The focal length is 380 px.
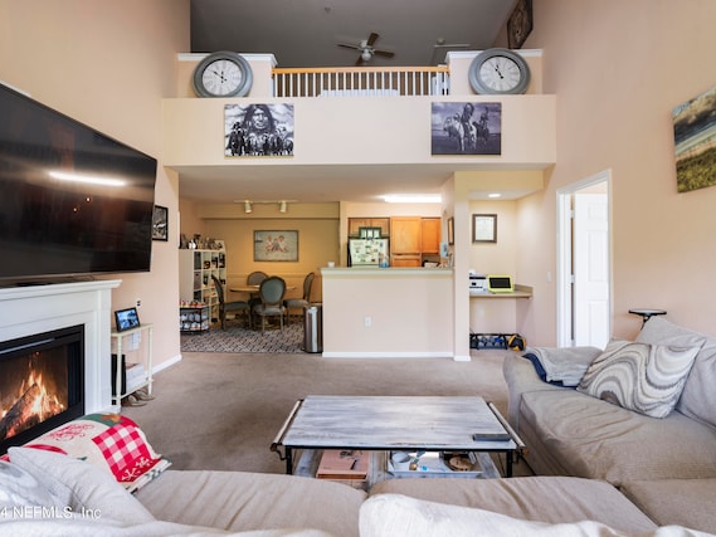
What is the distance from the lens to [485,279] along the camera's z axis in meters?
5.30

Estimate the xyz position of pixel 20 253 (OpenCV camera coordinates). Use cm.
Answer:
(-178, -8, 206)

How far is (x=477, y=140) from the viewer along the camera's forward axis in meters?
4.12

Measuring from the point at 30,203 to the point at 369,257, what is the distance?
549 cm

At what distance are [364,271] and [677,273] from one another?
311 cm

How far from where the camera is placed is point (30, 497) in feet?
2.61

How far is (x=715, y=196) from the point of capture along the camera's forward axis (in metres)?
2.12

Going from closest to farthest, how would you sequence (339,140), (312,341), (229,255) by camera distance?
(339,140) → (312,341) → (229,255)

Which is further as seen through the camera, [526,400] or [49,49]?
[49,49]

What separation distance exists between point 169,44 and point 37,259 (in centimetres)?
342

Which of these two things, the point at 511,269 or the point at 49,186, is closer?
the point at 49,186

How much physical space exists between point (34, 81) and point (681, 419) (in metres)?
4.41

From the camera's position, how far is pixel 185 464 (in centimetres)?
230

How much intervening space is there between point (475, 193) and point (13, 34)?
4.44 metres

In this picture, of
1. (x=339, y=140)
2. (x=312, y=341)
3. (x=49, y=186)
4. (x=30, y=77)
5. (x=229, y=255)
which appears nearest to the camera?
(x=49, y=186)

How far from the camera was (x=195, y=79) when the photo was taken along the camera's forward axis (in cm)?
449

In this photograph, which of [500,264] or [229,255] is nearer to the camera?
[500,264]

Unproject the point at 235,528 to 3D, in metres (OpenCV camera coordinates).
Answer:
(-0.33, 0.71, 1.06)

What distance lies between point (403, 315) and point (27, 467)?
4124 mm

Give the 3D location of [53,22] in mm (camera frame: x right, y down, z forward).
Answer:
(-2222, -1802, 2843)

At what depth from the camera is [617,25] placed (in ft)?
9.87

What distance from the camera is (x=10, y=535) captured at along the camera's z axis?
0.54 meters

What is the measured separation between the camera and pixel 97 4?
10.8ft
